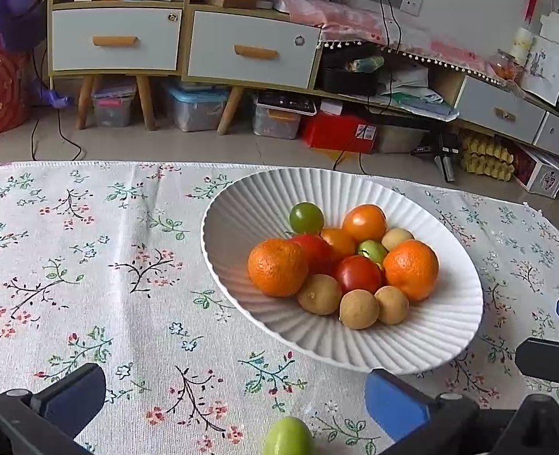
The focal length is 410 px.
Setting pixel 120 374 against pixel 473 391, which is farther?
pixel 473 391

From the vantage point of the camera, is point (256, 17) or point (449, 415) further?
point (256, 17)

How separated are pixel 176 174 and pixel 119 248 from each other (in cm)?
12.0

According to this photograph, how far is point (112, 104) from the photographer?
1110 millimetres

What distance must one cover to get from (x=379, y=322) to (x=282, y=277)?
0.08 m

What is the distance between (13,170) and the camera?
342mm

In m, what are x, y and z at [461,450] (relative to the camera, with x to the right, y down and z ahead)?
(0.045, 0.051, 0.079)

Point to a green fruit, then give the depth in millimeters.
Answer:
[286, 448], 175 millimeters

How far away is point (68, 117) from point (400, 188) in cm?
111.5

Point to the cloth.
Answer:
(56,284)

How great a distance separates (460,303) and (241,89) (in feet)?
3.41

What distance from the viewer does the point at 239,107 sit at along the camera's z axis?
4.059ft

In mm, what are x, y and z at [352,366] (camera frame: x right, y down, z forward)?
(39, 70, 198)

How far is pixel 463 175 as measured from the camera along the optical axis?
57.08 inches

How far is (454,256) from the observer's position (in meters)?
0.30

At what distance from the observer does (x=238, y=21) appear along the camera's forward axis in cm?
100.7

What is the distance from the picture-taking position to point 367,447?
0.21 m

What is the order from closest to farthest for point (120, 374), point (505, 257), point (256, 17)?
point (120, 374) → point (505, 257) → point (256, 17)

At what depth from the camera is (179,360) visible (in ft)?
0.75

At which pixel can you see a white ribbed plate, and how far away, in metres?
[356, 355], 0.215 metres
